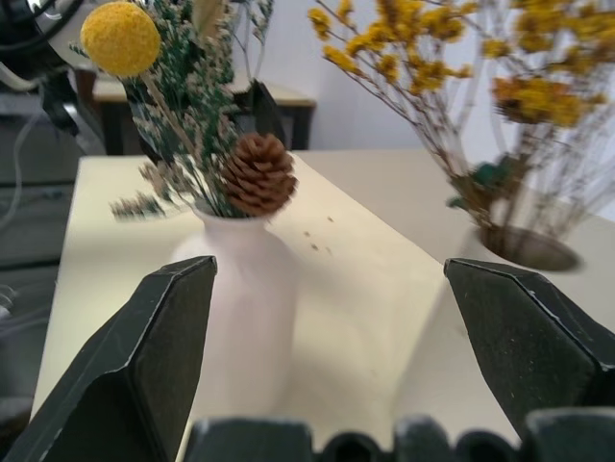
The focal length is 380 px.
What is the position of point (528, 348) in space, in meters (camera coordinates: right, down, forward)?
(0.043, 0.023, 0.071)

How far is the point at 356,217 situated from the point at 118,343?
21.08 inches

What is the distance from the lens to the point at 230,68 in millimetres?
186

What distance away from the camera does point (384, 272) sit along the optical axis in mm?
448

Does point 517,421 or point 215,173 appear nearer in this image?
point 517,421

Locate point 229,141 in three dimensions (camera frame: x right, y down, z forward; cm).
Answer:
(-3.7, -4.6, 19.4)

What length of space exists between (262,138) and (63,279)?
30.0cm

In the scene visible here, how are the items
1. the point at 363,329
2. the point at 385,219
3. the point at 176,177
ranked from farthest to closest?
the point at 385,219, the point at 363,329, the point at 176,177

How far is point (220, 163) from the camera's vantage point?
193 mm

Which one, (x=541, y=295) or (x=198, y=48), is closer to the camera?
(x=541, y=295)

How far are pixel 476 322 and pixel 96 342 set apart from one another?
80mm

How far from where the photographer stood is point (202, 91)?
0.18 metres

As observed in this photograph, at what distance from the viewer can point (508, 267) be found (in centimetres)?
8.5

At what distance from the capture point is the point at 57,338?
0.30 m

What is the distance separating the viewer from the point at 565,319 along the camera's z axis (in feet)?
0.21

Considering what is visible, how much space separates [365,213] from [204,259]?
0.52 m

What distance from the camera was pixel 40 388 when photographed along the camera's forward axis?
0.26m

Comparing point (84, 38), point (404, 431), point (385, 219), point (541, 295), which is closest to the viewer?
point (404, 431)

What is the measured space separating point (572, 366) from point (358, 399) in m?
0.24

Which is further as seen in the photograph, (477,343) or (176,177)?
(176,177)

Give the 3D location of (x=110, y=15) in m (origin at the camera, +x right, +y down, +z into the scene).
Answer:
(-0.071, -0.079, 0.139)

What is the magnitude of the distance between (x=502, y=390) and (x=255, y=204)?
14.1cm

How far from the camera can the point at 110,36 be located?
139 mm
